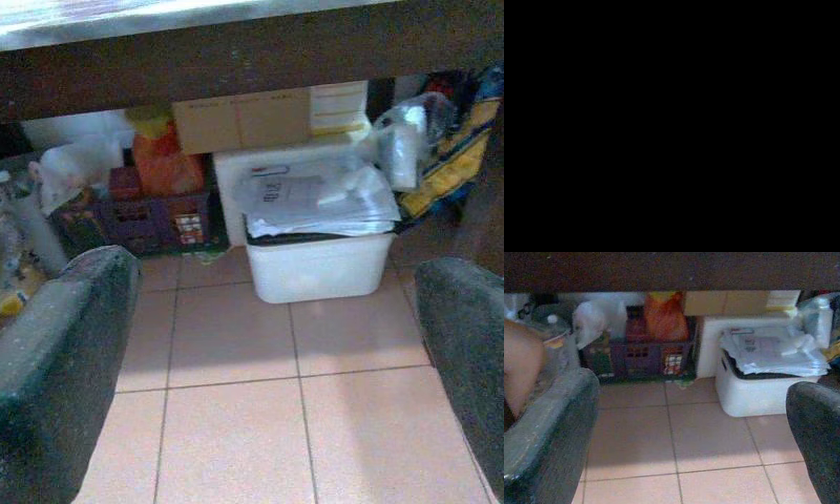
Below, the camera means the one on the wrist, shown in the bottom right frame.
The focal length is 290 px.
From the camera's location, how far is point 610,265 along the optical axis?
0.40 m

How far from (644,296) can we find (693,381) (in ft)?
1.29

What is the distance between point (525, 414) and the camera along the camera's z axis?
0.228ft

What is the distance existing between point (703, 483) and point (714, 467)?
0.06 m

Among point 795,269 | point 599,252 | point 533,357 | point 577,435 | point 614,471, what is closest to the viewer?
point 577,435

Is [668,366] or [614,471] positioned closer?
[614,471]

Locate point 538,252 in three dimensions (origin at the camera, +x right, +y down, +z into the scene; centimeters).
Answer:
(-17.1, -16.1, 36.8)

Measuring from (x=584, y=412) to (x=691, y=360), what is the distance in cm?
113.0

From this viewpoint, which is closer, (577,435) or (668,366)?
(577,435)

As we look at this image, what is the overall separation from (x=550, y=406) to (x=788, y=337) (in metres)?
1.03

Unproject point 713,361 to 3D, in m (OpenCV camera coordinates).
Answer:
(0.162, -0.068, 1.158)

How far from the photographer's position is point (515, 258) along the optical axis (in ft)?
1.23

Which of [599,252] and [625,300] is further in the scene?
[625,300]

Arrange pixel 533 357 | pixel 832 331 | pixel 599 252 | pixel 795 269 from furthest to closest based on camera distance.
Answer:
pixel 832 331
pixel 533 357
pixel 795 269
pixel 599 252

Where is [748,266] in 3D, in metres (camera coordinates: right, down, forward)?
(0.113, -0.166, 0.424)

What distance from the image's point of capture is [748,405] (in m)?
1.01

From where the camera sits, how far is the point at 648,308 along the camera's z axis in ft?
3.45

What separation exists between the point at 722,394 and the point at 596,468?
0.49 metres

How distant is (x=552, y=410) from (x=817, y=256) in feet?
1.52

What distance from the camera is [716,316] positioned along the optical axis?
1.04m

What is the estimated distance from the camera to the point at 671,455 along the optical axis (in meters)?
0.95

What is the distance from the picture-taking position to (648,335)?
107.2 centimetres

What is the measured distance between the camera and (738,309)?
1032 mm
